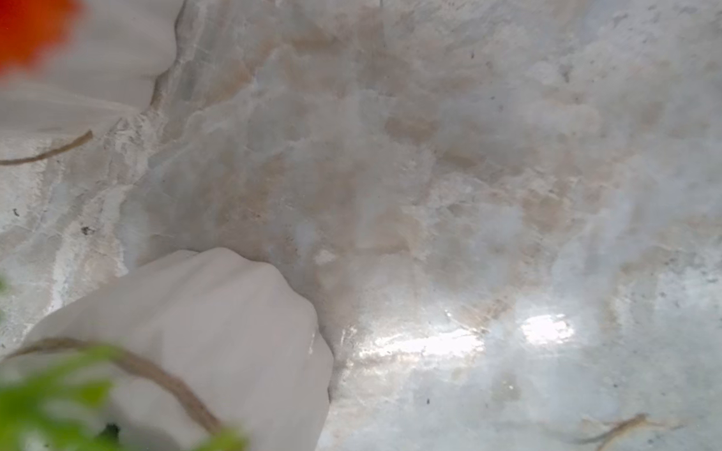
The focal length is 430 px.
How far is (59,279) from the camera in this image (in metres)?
0.196

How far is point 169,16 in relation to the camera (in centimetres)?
15.9

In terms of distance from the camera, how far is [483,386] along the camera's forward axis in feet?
0.572

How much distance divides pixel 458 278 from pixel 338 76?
0.084 metres

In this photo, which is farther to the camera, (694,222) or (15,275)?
(15,275)

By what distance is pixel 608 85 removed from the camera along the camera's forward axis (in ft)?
0.491

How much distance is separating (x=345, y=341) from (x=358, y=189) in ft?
0.198

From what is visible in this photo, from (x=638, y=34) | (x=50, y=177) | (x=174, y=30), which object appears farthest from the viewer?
(x=50, y=177)

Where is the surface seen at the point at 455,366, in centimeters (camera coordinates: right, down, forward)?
(3.8, 5.5, 17.4)

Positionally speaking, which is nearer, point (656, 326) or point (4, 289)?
point (656, 326)

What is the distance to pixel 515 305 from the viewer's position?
0.167 m

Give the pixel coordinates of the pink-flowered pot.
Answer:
(119, 9)

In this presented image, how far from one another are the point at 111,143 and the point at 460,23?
0.475 feet

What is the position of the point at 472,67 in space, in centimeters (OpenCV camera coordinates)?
(3.8, -5.1, 15.5)

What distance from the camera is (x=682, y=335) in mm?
159

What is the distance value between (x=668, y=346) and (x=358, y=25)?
15.8 cm

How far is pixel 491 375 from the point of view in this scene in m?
0.173

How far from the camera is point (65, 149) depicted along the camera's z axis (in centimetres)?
18.4
